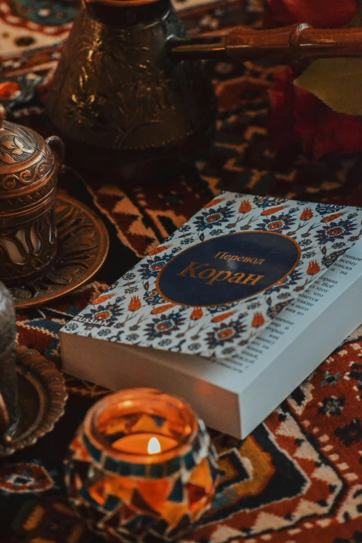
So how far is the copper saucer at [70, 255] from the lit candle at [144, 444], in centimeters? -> 22.9 centimeters
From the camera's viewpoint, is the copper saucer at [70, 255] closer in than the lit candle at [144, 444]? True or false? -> false
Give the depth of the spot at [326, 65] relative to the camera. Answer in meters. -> 0.806 meters
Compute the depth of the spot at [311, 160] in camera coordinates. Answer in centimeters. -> 90.7 centimeters
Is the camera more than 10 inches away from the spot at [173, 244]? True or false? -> true
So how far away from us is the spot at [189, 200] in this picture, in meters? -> 0.863 meters
